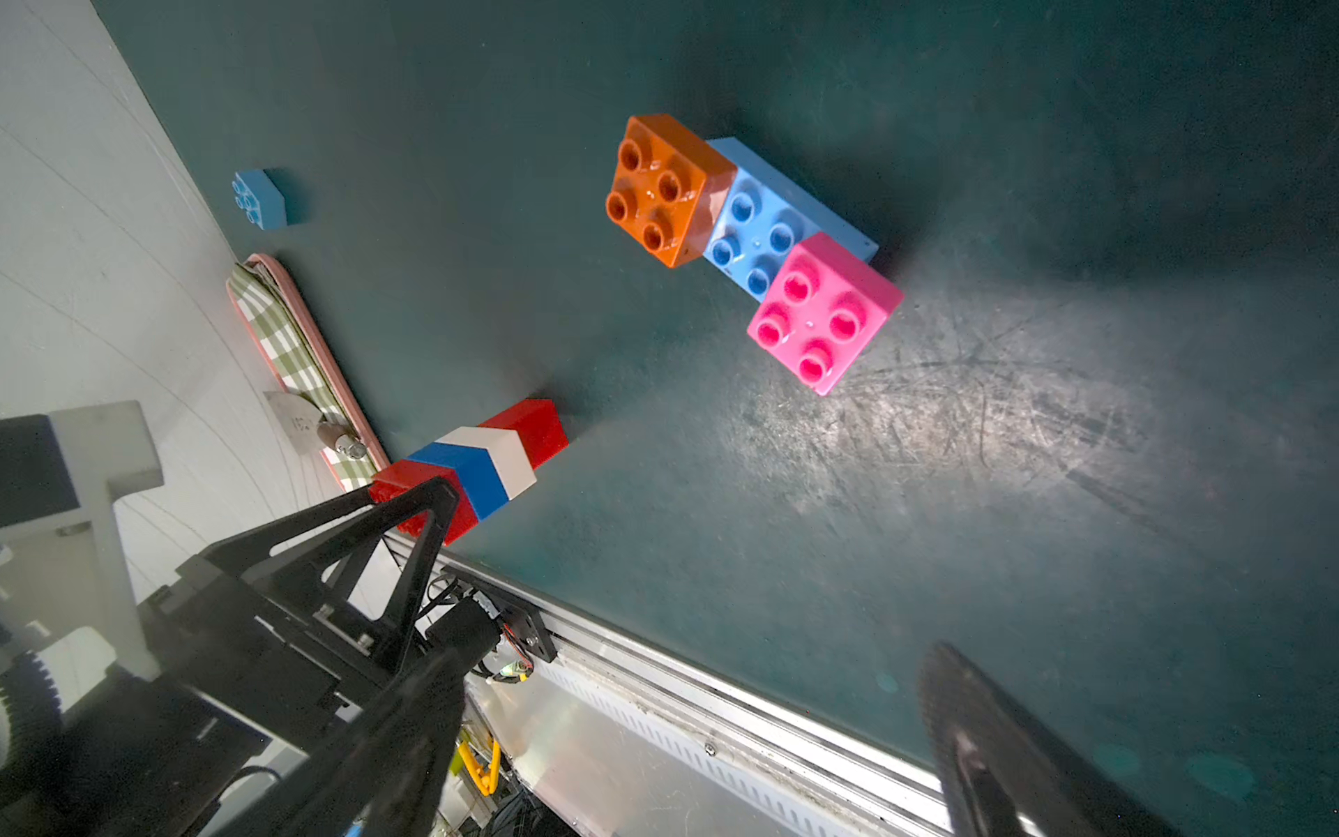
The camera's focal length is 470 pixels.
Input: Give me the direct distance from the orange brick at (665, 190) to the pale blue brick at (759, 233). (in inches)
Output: 1.4 inches
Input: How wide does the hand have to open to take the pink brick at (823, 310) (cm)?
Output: 3.1 centimetres
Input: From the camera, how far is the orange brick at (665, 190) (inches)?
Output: 5.7 inches
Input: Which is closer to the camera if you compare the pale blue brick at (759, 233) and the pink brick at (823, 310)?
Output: the pink brick
